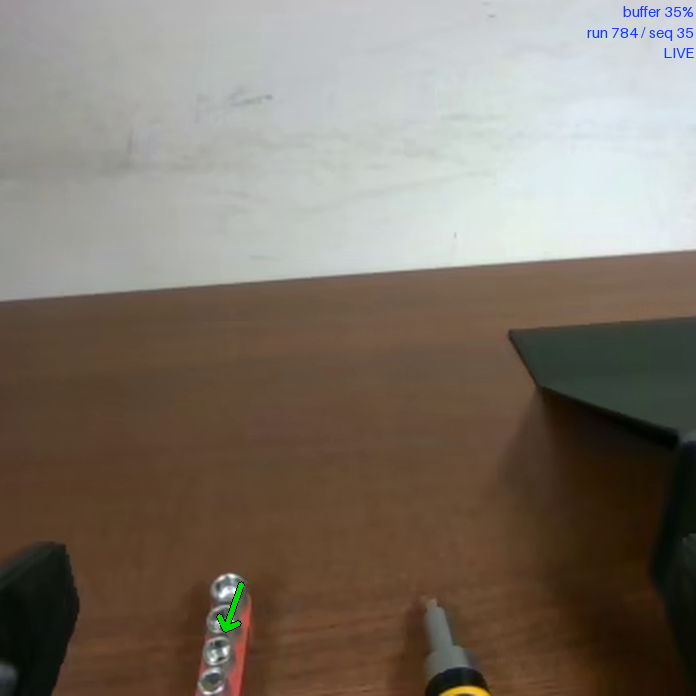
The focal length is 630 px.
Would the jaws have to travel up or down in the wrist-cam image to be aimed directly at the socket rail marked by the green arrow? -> Down.
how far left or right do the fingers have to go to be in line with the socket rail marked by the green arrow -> Left by 60 mm.
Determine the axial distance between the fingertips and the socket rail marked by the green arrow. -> 108 mm.
